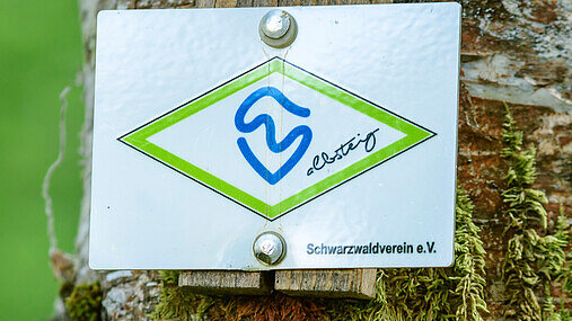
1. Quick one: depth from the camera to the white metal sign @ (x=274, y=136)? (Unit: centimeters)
45.9
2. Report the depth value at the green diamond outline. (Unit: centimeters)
45.8
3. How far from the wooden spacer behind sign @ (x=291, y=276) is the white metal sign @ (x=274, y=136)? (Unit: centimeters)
4.6
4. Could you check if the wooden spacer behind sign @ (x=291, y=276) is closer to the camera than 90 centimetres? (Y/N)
Y.
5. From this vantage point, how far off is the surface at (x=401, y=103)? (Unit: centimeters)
45.7
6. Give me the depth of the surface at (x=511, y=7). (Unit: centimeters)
48.1
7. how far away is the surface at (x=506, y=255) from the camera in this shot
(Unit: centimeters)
47.7
